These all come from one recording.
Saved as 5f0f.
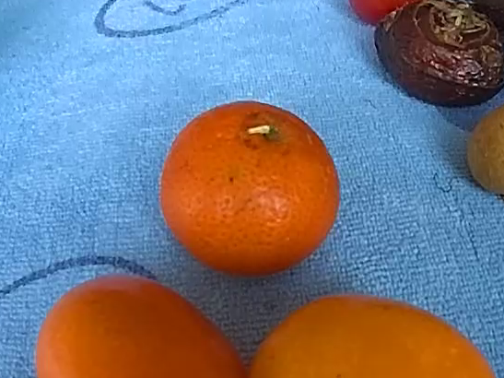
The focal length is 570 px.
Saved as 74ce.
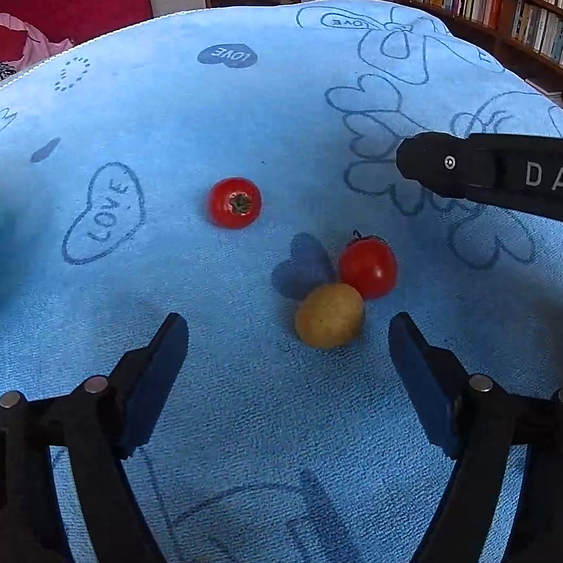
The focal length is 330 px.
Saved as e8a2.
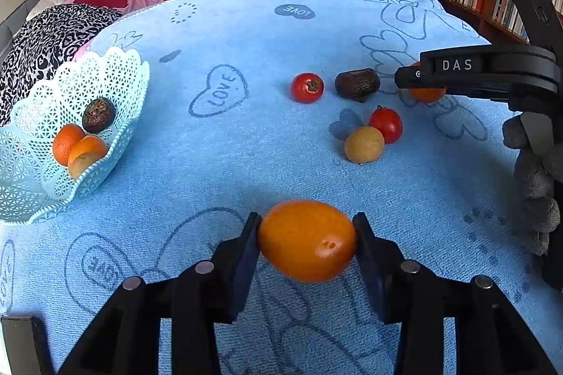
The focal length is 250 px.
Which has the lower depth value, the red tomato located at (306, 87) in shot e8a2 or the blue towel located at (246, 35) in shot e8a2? The red tomato is nearer.
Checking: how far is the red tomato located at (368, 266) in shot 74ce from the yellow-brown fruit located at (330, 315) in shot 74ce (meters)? 0.029 m
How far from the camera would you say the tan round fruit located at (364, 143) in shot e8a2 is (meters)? I'd estimate 0.167 m.
